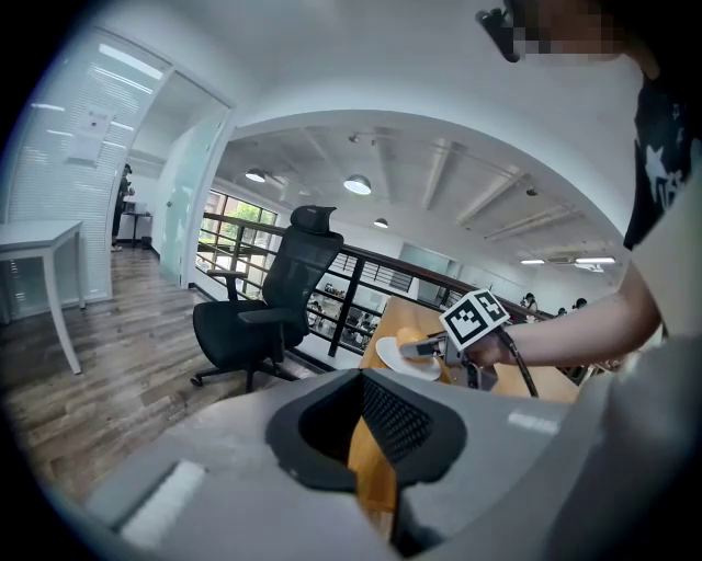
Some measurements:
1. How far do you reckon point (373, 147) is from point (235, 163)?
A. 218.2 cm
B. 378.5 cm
B
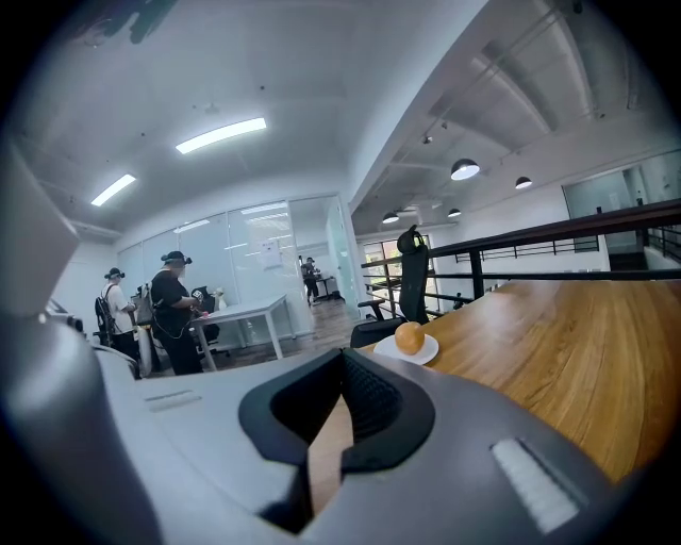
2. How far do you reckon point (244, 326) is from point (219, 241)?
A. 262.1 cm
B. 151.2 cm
B
